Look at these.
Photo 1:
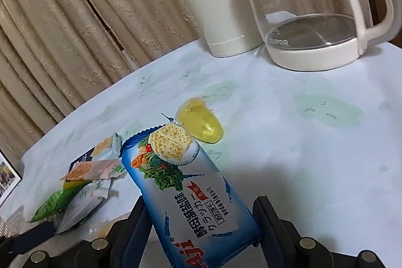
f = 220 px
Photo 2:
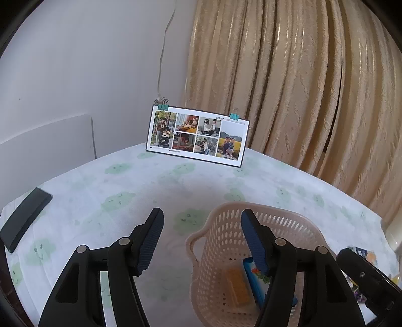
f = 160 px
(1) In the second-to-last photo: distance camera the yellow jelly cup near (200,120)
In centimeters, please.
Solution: 22.0 centimetres
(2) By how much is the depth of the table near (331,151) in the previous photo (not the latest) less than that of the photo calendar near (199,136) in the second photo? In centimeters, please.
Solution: 28.5 centimetres
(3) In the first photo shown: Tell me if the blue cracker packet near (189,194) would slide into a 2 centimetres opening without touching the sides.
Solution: no
